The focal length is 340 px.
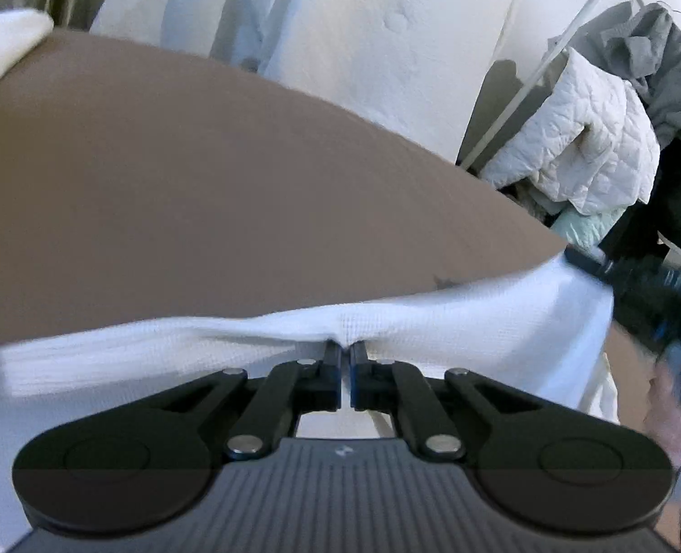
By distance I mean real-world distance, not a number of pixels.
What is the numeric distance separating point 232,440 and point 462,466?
0.047m

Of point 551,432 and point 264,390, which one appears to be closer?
point 551,432

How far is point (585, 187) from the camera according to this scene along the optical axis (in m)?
0.797

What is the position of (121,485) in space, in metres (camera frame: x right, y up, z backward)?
(-0.040, -0.038, -0.043)

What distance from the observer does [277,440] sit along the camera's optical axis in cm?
6.6

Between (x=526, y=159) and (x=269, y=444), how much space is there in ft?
3.189

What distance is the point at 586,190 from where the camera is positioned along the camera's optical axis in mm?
798

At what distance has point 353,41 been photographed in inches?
22.23

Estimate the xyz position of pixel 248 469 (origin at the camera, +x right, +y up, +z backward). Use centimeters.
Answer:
(-1.7, -3.6, -5.4)

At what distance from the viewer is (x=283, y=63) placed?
567mm

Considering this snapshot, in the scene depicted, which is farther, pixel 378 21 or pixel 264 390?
pixel 378 21

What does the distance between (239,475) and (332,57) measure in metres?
0.712

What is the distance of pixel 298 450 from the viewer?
0.061 metres

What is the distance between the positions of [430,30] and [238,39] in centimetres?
40.4

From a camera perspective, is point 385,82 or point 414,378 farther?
point 385,82

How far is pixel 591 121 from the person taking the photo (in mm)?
672

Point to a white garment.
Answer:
(451, 345)

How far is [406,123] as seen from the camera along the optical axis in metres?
0.683
